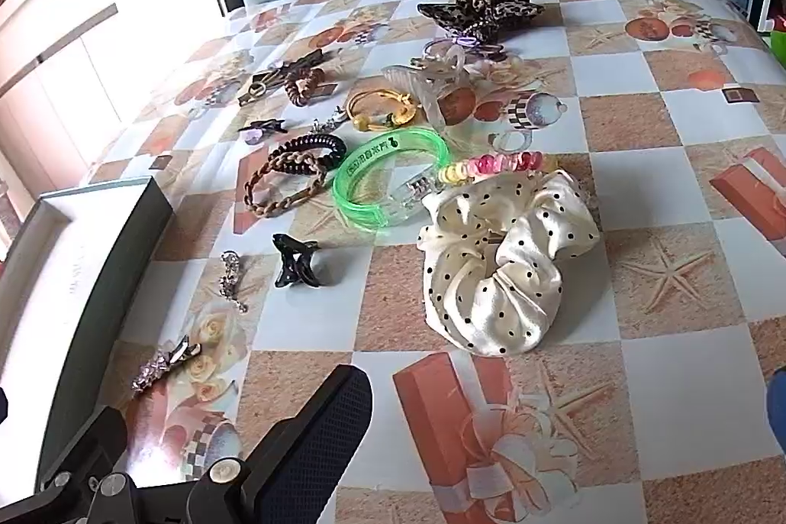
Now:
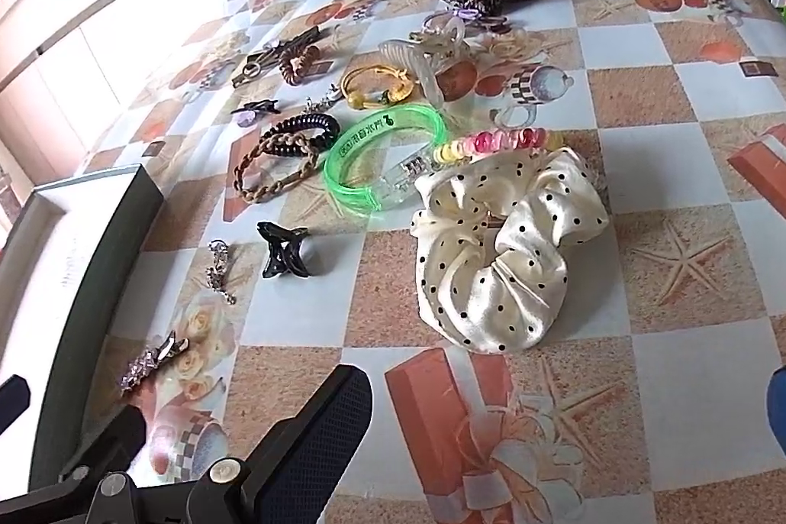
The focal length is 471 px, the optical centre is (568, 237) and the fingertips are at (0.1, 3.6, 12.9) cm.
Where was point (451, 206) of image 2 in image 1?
[456, 222]
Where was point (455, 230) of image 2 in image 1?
[459, 244]
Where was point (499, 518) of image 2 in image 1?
[500, 506]
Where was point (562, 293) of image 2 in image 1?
[557, 302]
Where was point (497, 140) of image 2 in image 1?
[499, 162]
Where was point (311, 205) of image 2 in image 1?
[320, 221]
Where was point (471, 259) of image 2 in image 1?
[474, 270]
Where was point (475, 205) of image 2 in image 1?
[477, 221]
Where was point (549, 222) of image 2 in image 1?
[546, 237]
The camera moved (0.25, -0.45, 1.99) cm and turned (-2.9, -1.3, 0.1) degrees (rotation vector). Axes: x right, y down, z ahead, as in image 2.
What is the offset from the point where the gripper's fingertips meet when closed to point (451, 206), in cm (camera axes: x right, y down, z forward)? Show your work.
Match in image 1: (456, 222)
Lens distortion: small
Without the rotation = (456, 222) rotated by (2.9, 1.3, -0.1) degrees = (467, 198)
Disparity in x = 467 - 451 = 16 px
Pixels from centre = 467 - 568 = -101 px
Depth = (focal length × move right - pixels from centre × move ahead) / disparity = (471 × 0.25 - (-101) × 1.99) / 16 = (117.75 - (-200.99)) / 16 = 318.74 / 16 = 19.9 cm
Right of the camera ≈ -5.1 cm
Down from the camera ≈ -1.3 cm
Offset = (right, down, depth) - fingertips = (-5.1, -1.3, 19.9) - (0.1, 3.6, 12.9) = (-5.2, -4.9, 7.0) cm
If I closed now, would that point be between the fingertips? no
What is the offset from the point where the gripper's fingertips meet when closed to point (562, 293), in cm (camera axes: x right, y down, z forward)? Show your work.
Match in image 1: (557, 302)
Lens distortion: small
Without the rotation = (557, 302) rotated by (2.9, 1.3, -0.1) degrees = (568, 278)
Disparity in y = 278 - 293 = -15 px
Pixels from centre = 278 - 237 = 41 px
Depth = (focal length × move down - pixels from centre × move ahead) / disparity = (471 × (-0.45) - 41 × 1.99) / (-15) = (-211.95 - 81.59) / (-15) = -293.54 / (-15) = 19.6 cm
Right of the camera = (x - centre x) × depth / focal length = (562 - 568) × 19.6 / 471 = -0.2 cm
Down from the camera = (y - centre y) × depth / focal length = (293 - 237) × 19.6 / 471 = 2.3 cm
Offset = (right, down, depth) - fingertips = (-0.2, 2.3, 19.6) - (0.1, 3.6, 12.9) = (-0.3, -1.3, 6.7) cm
If I closed now, would that point be between the fingertips? no
